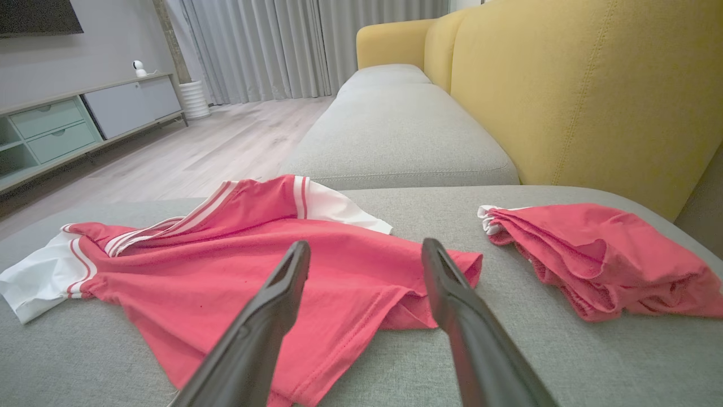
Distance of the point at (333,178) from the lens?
23.8 inches.

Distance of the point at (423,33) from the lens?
92.3 inches.

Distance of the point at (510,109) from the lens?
26.8 inches.

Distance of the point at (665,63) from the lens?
15.5 inches.

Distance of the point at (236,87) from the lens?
142.0 inches.

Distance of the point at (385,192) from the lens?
17.6 inches.

